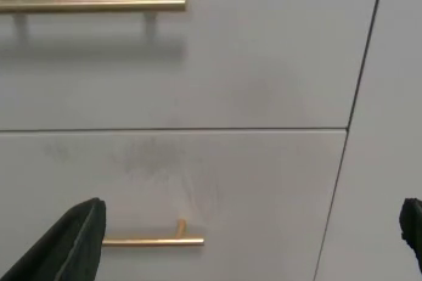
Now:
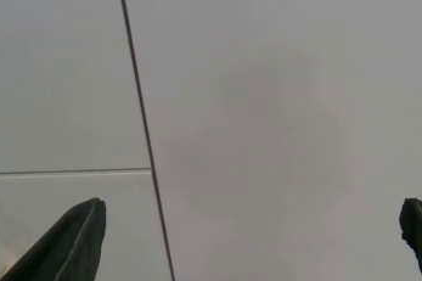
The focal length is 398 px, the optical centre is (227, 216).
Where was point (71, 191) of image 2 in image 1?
[264, 143]
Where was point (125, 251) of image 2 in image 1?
[286, 203]
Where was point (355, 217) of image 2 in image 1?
out of view
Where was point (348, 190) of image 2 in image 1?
out of view
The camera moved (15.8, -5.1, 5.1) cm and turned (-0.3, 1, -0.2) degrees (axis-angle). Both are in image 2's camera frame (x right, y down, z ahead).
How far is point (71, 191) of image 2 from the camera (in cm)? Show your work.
Same point in image 1: (264, 143)
Lens distortion: small
Without the rotation = (264, 143) rotated by (0.3, -1, 0.2) degrees = (257, 141)
Parallax in x = 257 - 71 = 186 px
Pixels from centre = 257 - 227 = 30 px
Depth = (focal length × move right - pixels from centre × move ahead) / parallax = (398 × 15.8 - 30 × 5.1) / 186 = (6288.4 - 153) / 186 = 6135.4 / 186 = 33.0 cm
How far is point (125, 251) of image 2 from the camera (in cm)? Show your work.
Same point in image 1: (286, 203)
Lens distortion: small
Without the rotation = (286, 203) rotated by (0.3, -1, 0.2) degrees = (279, 201)
Parallax in x = 279 - 125 = 154 px
Pixels from centre = 279 - 227 = 52 px
Depth = (focal length × move right - pixels from centre × move ahead) / parallax = (398 × 15.8 - 52 × 5.1) / 154 = (6288.4 - 265.2) / 154 = 6023.2 / 154 = 39.1 cm
